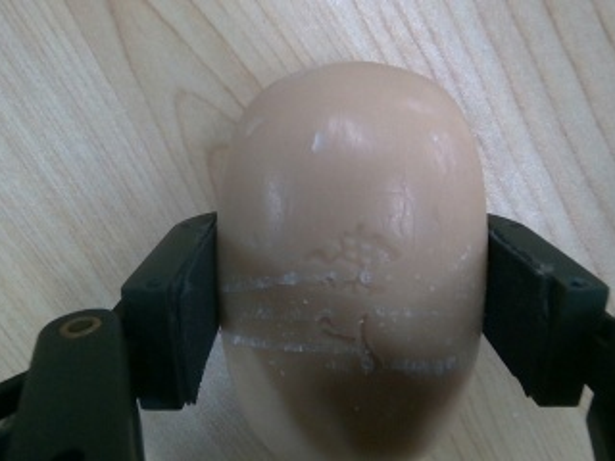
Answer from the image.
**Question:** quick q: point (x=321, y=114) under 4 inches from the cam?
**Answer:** yes

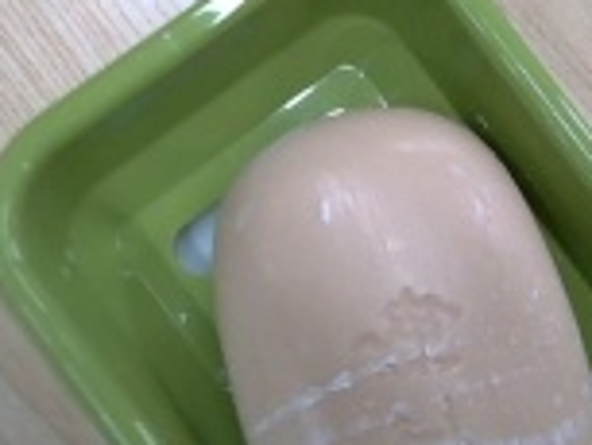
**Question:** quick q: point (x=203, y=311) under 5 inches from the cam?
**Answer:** no

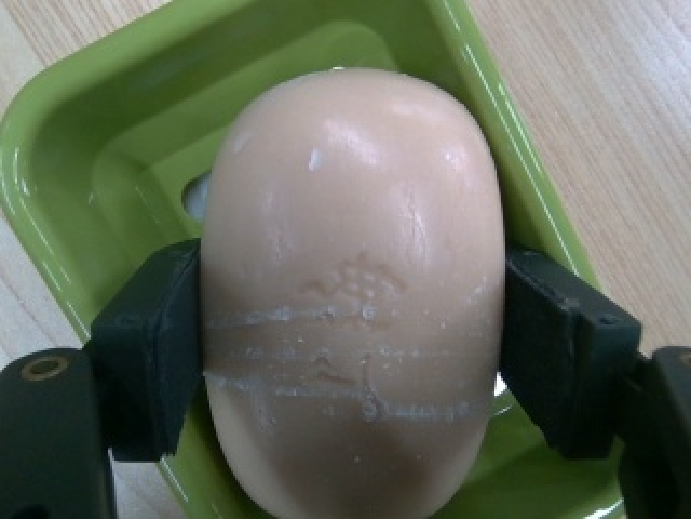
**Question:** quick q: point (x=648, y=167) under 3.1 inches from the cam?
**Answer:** no

